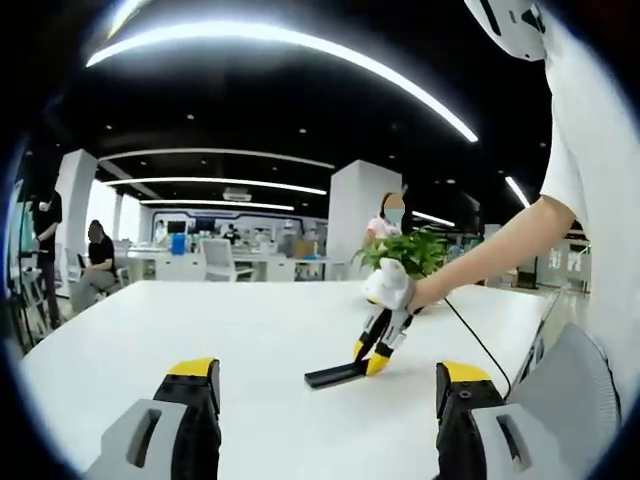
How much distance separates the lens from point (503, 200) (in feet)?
11.167

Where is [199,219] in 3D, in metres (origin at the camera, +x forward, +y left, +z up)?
(4.310, 3.138, 0.912)

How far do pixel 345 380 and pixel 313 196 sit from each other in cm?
501.7

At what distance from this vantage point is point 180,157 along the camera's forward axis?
8.922 ft

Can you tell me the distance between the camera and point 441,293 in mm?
319

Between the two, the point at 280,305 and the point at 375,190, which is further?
the point at 375,190

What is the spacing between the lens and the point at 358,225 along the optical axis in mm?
3090

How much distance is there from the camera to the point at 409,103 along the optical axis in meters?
1.643

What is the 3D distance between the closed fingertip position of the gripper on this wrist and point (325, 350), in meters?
0.347

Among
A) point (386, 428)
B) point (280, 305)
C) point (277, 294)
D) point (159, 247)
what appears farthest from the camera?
point (159, 247)

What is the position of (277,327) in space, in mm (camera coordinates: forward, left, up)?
(543, 145, -190)

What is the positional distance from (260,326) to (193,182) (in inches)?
193.60

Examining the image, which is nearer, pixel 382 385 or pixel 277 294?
pixel 382 385

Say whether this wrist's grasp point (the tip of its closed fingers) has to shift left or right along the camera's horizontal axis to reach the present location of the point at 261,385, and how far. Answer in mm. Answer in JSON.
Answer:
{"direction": "left", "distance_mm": 111}

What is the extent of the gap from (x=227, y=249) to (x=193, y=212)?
367.8 centimetres

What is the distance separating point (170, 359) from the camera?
0.289 metres

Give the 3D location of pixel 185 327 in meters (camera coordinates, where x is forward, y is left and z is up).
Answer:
(0.440, 0.383, -0.184)

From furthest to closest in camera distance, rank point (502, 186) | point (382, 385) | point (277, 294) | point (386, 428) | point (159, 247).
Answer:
1. point (159, 247)
2. point (502, 186)
3. point (277, 294)
4. point (382, 385)
5. point (386, 428)

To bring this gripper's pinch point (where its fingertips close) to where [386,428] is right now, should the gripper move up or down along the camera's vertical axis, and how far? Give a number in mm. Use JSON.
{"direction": "down", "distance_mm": 174}

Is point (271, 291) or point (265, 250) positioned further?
point (265, 250)

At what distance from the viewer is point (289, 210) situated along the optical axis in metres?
5.043

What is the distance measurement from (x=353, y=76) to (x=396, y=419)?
2.194 meters

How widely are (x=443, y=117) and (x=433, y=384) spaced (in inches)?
88.15

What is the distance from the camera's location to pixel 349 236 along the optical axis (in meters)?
3.192

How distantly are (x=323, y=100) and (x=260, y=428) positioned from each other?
2.434 metres

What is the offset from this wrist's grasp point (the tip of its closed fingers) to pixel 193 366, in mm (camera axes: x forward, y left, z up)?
(-42, 68, -6)

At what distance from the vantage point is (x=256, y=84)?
1.451m
